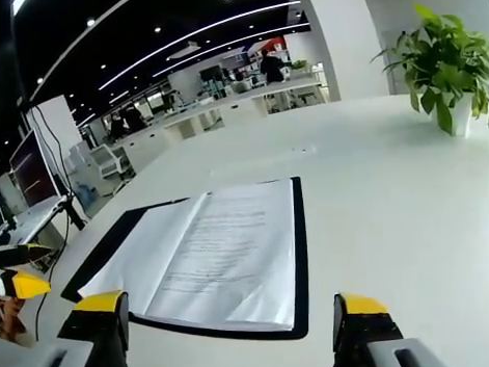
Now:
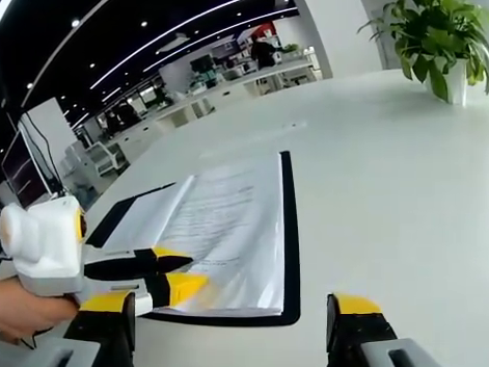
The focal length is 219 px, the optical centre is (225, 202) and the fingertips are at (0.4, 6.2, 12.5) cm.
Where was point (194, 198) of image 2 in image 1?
[208, 215]
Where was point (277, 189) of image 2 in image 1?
[289, 215]
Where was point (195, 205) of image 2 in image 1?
[209, 222]
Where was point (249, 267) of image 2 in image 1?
[264, 287]
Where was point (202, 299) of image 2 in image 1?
[219, 314]
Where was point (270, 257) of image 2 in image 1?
[284, 279]
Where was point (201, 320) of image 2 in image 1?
[218, 333]
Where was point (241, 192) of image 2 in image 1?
[254, 216]
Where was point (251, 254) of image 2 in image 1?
[266, 274]
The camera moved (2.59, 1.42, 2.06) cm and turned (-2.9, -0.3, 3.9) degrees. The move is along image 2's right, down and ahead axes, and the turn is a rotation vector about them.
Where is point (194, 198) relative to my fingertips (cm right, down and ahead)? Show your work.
Match in image 1: (208, 215)
Lens distortion: small
Without the rotation = (208, 215) rotated by (2.9, 0.3, -3.9) degrees = (210, 205)
Shift in x = 210 - 194 = 16 px
Pixels from centre = 210 - 225 = -15 px
Depth = (focal length * move right - pixels from centre * move ahead) / shift = (219 * 2.59 - (-15) * 2.06) / 16 = (567.21 - (-30.9)) / 16 = 598.11 / 16 = 37.4 cm
Right of the camera = (x - centre x) * depth / focal length = (194 - 225) * 37.4 / 219 = -5.3 cm
Down from the camera = (y - centre y) * depth / focal length = (198 - 202) * 37.4 / 219 = -0.7 cm
Offset = (right, down, depth) - fingertips = (-5.3, -0.7, 37.4) - (0.4, 6.2, 12.5) = (-5.7, -6.9, 24.9) cm
Would closing now pinch that exact spot? no
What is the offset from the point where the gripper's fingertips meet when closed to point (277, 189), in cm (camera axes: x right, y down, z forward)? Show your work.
Match in image 1: (289, 215)
Lens distortion: small
Without the rotation = (289, 215) rotated by (2.9, 0.3, -3.9) degrees = (291, 199)
Shift in x = 291 - 277 = 14 px
Pixels from centre = 291 - 225 = 66 px
Depth = (focal length * move right - pixels from centre * move ahead) / shift = (219 * 2.59 - 66 * 2.06) / 14 = (567.21 - 135.96) / 14 = 431.25 / 14 = 30.8 cm
Right of the camera ≈ 7.5 cm
Down from the camera ≈ -1.8 cm
Offset = (right, down, depth) - fingertips = (7.5, -1.8, 30.8) - (0.4, 6.2, 12.5) = (7.1, -8.0, 18.3) cm
Would closing now pinch that exact spot? no
